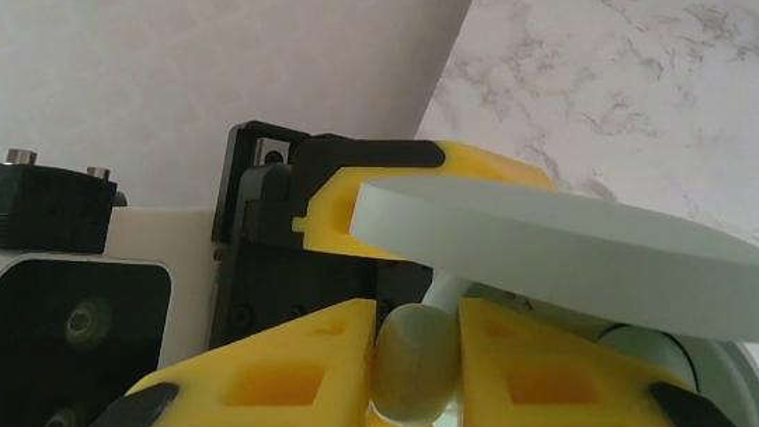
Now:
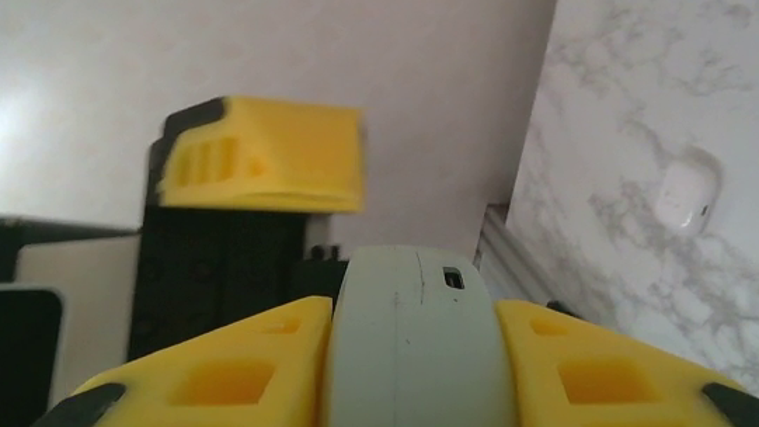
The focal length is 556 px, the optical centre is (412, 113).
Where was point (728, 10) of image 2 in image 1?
[643, 61]
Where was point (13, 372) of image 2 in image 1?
moved
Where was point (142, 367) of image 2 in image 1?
on the gripper
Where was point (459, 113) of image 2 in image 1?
[347, 110]
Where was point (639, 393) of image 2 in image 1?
on the gripper
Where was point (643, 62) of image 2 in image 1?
[551, 93]
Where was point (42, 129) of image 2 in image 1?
out of view
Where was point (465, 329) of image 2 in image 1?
moved
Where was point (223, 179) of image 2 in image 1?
moved
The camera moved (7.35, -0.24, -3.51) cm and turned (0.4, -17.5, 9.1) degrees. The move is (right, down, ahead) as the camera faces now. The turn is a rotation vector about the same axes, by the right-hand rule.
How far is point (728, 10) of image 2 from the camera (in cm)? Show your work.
Same point in image 1: (643, 61)
Lens distortion: small
Corrected for the turn = (643, 61) rotated by (-0.4, 17.5, -9.1) degrees = (864, -4)
Parallax in x = 864 - 728 = 136 px
Pixels from centre = 864 - 412 = 452 px
Depth = (focal length * move right - pixels from centre * move ahead) / parallax = (556 * 7.35 - 452 * (-3.51)) / 136 = (4086.6 - (-1586.52)) / 136 = 5673.12 / 136 = 41.7 cm
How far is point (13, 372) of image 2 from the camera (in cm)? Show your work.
Same point in image 1: it moved, so can't triangulate
Depth ~ 13.6 cm
